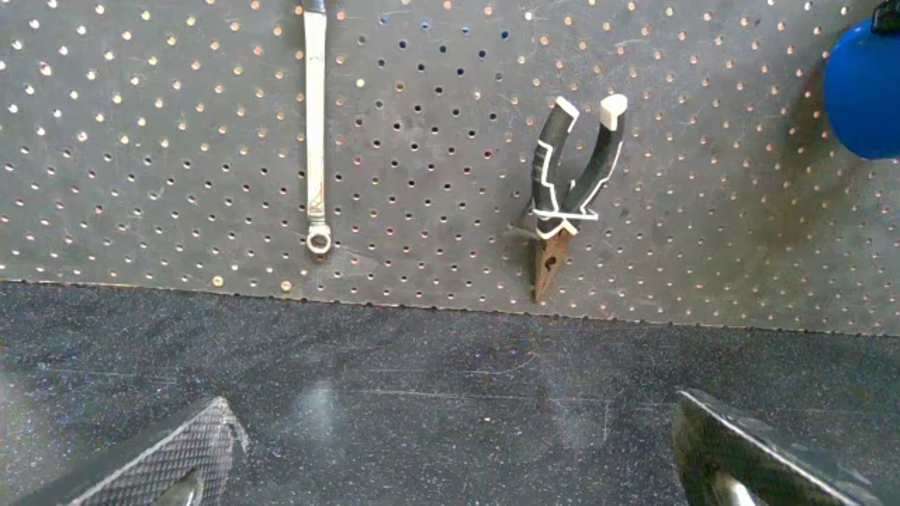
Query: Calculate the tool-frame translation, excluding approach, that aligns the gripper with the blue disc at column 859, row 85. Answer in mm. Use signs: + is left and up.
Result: [-250, 42]
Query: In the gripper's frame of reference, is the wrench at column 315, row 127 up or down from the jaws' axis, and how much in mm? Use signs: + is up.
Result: 14
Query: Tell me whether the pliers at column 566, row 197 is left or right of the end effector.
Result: right
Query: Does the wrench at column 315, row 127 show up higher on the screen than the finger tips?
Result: yes
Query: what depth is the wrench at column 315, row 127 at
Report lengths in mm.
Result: 304
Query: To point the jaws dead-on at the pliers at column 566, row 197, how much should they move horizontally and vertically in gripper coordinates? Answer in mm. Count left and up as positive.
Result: [-73, -33]
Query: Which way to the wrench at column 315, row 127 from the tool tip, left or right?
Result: left
